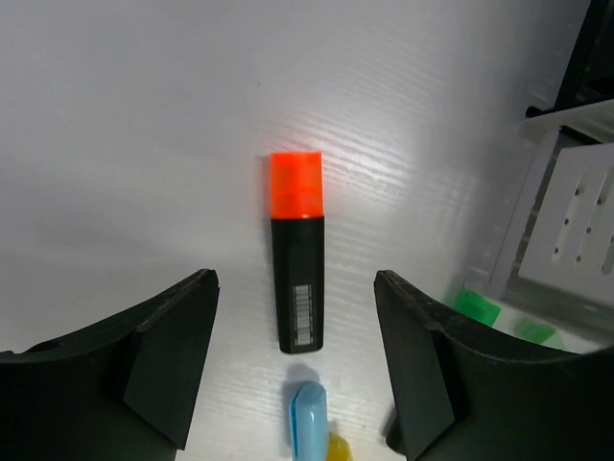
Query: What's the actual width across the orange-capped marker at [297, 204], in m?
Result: Around 0.025 meters across.
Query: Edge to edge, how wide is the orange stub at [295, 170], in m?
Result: Somewhere near 0.025 meters.
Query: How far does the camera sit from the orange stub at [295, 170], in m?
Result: Looks like 0.182 meters.
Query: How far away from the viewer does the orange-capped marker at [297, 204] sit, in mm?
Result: About 184 millimeters from the camera.
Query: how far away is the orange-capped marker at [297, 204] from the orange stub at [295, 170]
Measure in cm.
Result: I'd say 1.6 centimeters.
